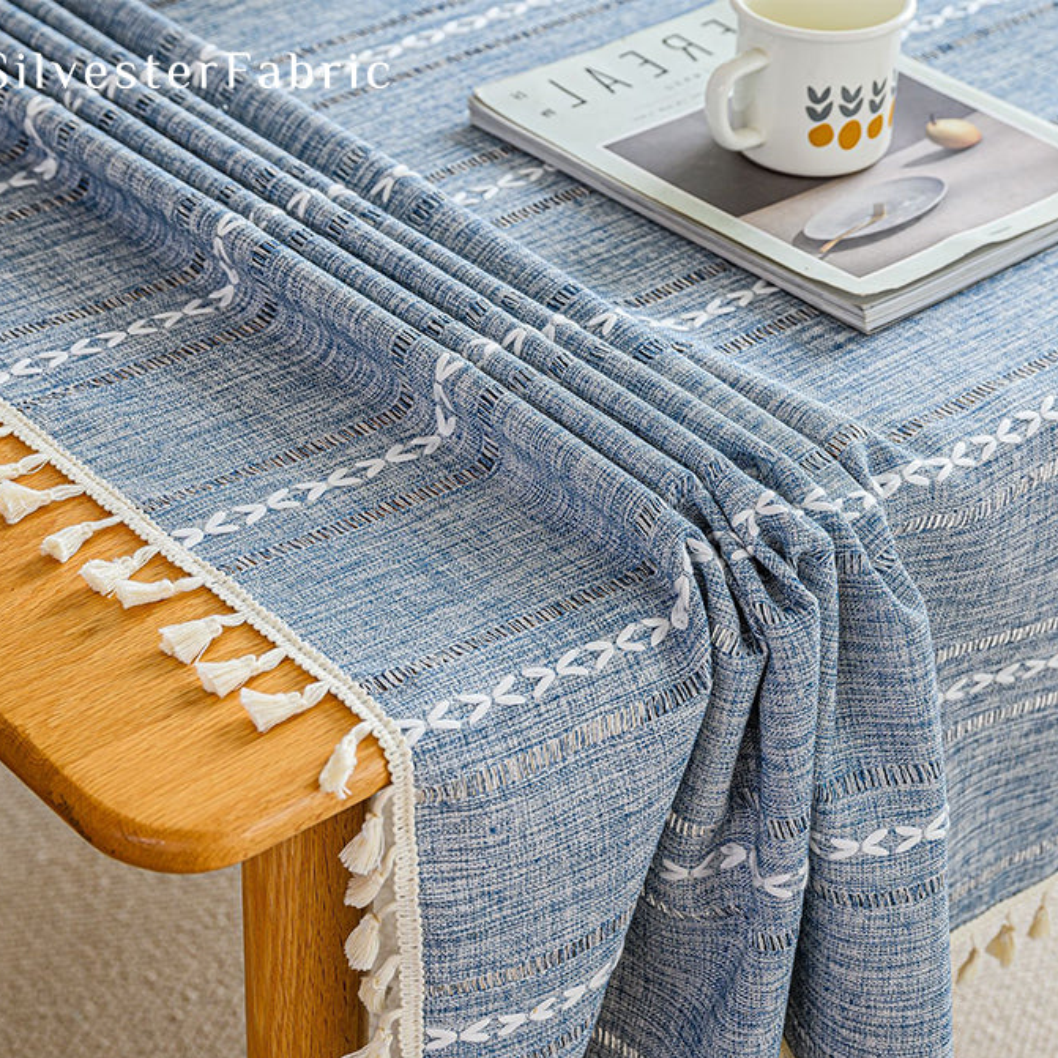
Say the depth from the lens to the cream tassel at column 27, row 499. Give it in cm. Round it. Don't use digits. ninety-seven centimetres
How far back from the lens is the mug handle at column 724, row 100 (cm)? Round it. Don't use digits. one hundred fourteen centimetres
